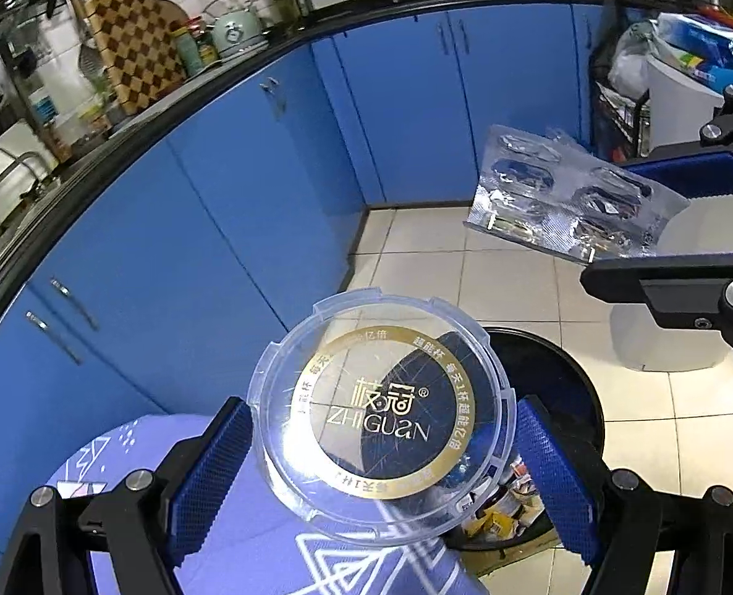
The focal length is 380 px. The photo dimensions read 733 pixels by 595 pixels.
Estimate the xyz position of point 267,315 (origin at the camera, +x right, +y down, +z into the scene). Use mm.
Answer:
(-245, 43, 922)

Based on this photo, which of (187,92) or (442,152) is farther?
(442,152)

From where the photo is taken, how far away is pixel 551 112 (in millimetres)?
1013

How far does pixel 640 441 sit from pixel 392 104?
1.219 metres

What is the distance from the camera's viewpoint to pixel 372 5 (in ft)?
3.706

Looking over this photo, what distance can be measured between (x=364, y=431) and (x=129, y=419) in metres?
0.598

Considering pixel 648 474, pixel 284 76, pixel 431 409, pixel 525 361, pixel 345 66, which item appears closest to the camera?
pixel 431 409

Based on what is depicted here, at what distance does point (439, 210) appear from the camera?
4.731 ft

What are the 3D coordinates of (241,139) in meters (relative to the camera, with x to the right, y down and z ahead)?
(-0.288, -0.365, 0.793)

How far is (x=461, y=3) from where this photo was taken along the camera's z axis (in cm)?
83.0

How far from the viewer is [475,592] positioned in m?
0.169

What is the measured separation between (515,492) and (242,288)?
26.97 inches

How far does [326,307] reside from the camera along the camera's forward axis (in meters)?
0.133

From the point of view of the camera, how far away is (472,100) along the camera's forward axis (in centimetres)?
107.3

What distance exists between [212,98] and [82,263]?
17.77 inches

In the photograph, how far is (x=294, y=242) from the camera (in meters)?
1.024

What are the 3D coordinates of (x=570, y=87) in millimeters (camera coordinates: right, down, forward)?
(623, -657, 927)

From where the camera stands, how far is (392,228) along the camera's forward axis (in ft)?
4.724

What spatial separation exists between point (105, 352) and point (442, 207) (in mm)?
1268

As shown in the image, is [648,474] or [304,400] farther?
[648,474]

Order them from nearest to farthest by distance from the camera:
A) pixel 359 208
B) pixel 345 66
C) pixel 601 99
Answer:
pixel 601 99, pixel 345 66, pixel 359 208

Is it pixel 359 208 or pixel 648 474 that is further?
pixel 359 208

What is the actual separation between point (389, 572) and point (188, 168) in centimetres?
72.9
